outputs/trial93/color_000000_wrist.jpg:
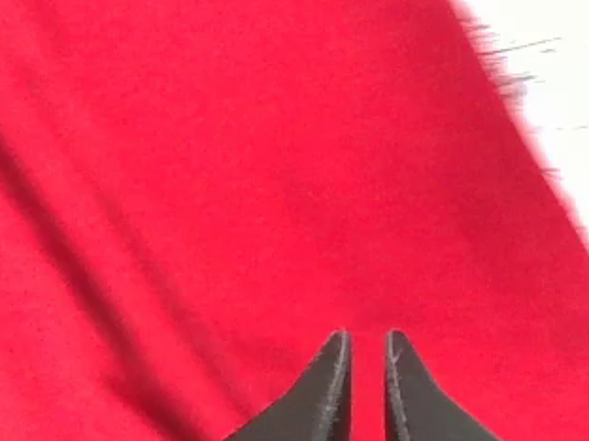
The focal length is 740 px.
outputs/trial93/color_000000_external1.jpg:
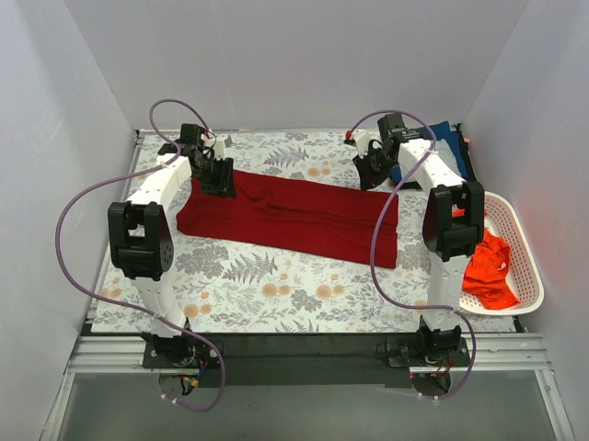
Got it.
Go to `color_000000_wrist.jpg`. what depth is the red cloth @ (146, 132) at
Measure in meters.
0.218 m
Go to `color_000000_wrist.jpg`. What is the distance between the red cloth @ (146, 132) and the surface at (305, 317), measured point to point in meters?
0.071 m
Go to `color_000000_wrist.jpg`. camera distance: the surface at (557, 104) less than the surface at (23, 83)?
yes
